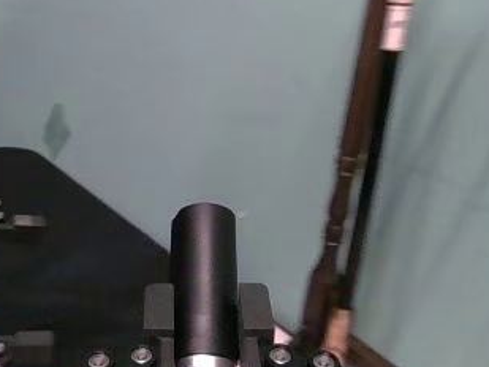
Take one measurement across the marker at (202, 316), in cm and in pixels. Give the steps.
Physical size ≈ 1.6 cm
Edges: (174, 317), (237, 315)
Size in the image = sqrt((237 - 174)^2 + (317 - 315)^2) = 63 px
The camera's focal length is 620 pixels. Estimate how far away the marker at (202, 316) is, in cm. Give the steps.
Depth = focal length * physical size / size in the image = 620 * 1.6 / 63 = 15.7 cm
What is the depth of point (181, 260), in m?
0.17
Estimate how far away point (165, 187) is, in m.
0.64
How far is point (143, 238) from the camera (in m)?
0.61
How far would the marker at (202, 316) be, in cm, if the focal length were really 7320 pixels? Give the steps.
Depth = focal length * physical size / size in the image = 7320 * 1.6 / 63 = 185.9 cm
